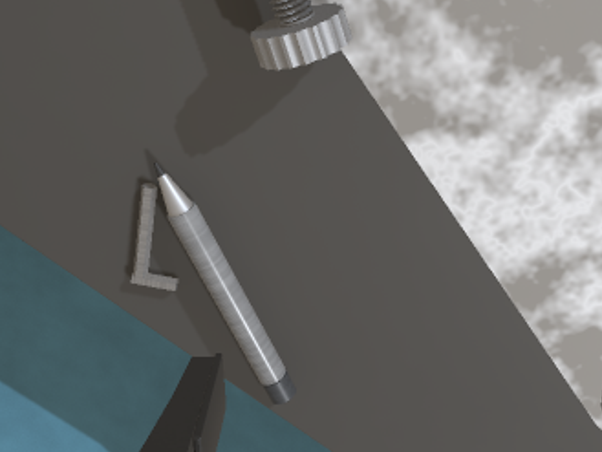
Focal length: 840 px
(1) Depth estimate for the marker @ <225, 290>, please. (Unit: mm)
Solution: 398 mm.
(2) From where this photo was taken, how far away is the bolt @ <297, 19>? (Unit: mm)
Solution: 321 mm.
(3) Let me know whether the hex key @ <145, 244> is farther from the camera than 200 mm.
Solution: Yep.
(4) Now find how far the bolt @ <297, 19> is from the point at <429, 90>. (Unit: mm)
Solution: 69 mm.
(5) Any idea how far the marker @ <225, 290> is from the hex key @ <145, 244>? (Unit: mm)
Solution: 43 mm.
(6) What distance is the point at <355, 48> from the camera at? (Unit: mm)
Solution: 349 mm.
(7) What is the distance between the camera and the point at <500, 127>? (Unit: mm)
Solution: 360 mm.
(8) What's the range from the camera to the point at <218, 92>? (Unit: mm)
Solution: 365 mm.
